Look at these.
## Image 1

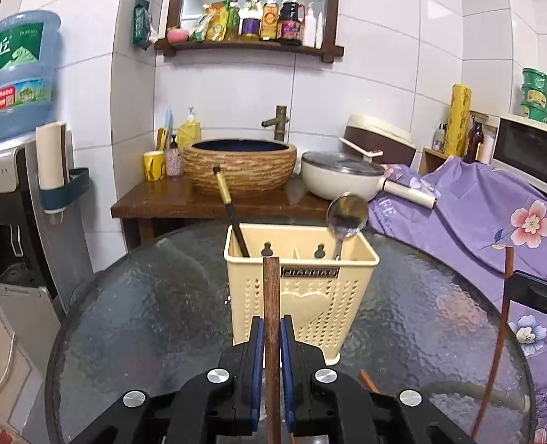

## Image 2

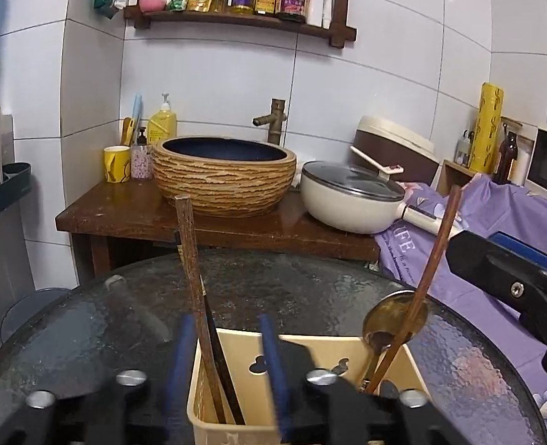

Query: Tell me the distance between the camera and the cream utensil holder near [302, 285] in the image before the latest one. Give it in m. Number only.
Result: 0.244
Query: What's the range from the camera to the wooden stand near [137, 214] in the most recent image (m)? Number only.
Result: 0.683
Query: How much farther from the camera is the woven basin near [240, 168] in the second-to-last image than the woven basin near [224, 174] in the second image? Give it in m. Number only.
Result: 0.118
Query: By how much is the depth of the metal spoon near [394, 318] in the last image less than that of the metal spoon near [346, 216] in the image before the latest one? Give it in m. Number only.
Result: 0.105
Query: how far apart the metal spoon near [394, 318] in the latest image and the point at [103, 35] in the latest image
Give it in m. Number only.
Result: 0.973
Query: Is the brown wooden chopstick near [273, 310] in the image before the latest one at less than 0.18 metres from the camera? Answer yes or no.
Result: yes
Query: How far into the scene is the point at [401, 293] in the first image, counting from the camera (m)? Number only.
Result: 0.451
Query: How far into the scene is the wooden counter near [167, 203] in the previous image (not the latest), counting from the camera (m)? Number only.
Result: 0.775
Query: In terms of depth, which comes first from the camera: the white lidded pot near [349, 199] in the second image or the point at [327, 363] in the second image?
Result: point at [327, 363] in the second image
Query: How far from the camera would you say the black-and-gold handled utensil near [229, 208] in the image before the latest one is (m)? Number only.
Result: 0.277
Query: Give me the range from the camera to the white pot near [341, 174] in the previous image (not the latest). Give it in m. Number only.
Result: 0.780
